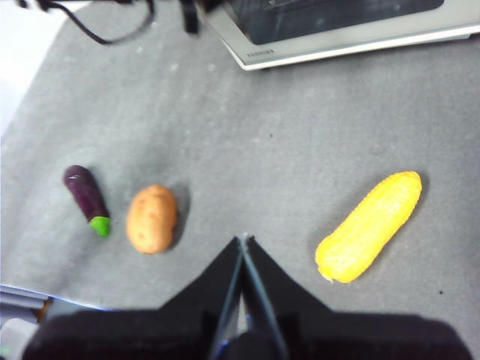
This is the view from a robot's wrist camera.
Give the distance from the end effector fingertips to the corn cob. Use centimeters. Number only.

20.6

